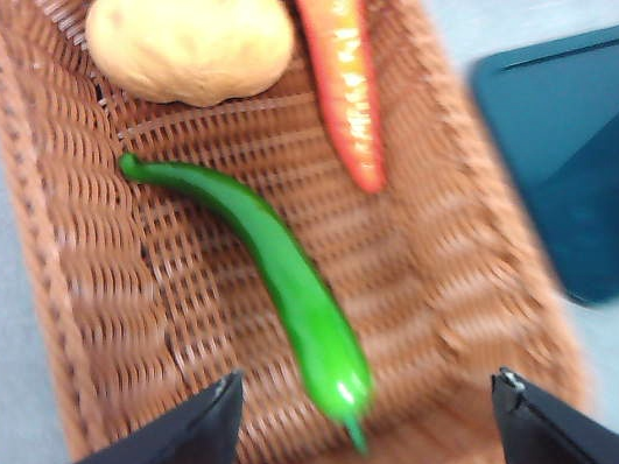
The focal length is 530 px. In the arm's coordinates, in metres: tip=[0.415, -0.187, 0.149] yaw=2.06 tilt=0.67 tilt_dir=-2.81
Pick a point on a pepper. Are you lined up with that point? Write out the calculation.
Pepper: at (294, 280)
Going straight down, the gripper lands at: (342, 410)
Error right in the image ≈ -0.023 m
Error up in the image ≈ 0.055 m
Image right, in the arm's axes = (cos(yaw), sin(yaw)) = (cos(2.06), sin(2.06)) = (-0.470, 0.883)
Image up, in the arm's axes = (-sin(yaw), cos(yaw)) = (-0.883, -0.470)
Move = error right * image right + error up * image up = -0.023 * (-0.470, 0.883) + 0.055 * (-0.883, -0.470) = (-0.038, -0.046) m
New position = tip + move = (0.415, -0.187) + (-0.038, -0.046) = (0.377, -0.233) m
Distance to move = sqrt((-0.038)^2 + (-0.046)^2) = 0.060 m
Lined up (within 0.02 m)? 0.060 >= 0.02, so no
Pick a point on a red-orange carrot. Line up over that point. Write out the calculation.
Red-orange carrot: at (344, 88)
Going straight down, the gripper lands at: (342, 410)
Error right in the image ≈ -0.002 m
Error up in the image ≈ 0.154 m
Image right, in the arm's axes = (cos(yaw), sin(yaw)) = (cos(2.06), sin(2.06)) = (-0.470, 0.883)
Image up, in the arm's axes = (-sin(yaw), cos(yaw)) = (-0.883, -0.470)
Move = error right * image right + error up * image up = -0.002 * (-0.470, 0.883) + 0.154 * (-0.883, -0.470) = (-0.135, -0.074) m
New position = tip + move = (0.415, -0.187) + (-0.135, -0.074) = (0.280, -0.261) m
Distance to move = sqrt((-0.135)^2 + (-0.074)^2) = 0.154 m
Lined up to begin with (within 0.02 m)? 0.154 >= 0.02, so no
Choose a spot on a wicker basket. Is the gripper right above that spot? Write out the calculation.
Wicker basket: at (92, 315)
Going straight down, the gripper lands at: (342, 410)
Error right in the image ≈ -0.096 m
Error up in the image ≈ 0.034 m
Image right, in the arm's axes = (cos(yaw), sin(yaw)) = (cos(2.06), sin(2.06)) = (-0.470, 0.883)
Image up, in the arm's axes = (-sin(yaw), cos(yaw)) = (-0.883, -0.470)
Move = error right * image right + error up * image up = -0.096 * (-0.470, 0.883) + 0.034 * (-0.883, -0.470) = (0.015, -0.101) m
New position = tip + move = (0.415, -0.187) + (0.015, -0.101) = (0.430, -0.288) m
Distance to move = sqrt(0.015^2 + (-0.101)^2) = 0.102 m
Lined up (within 0.02 m)? 0.102 >= 0.02, so no
